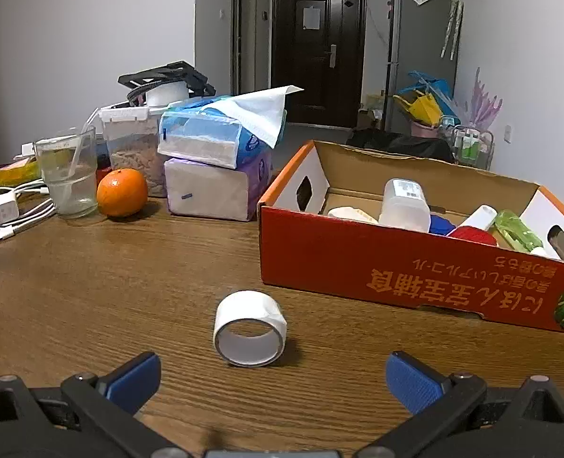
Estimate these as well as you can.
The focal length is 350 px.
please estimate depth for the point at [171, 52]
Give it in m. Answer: 2.41 m
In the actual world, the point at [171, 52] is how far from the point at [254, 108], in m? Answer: 2.49 m
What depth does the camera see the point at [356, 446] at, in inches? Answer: 7 in
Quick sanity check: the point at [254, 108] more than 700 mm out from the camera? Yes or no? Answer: no
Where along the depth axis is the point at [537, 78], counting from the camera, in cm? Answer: 119 cm
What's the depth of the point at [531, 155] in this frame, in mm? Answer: 1289 mm
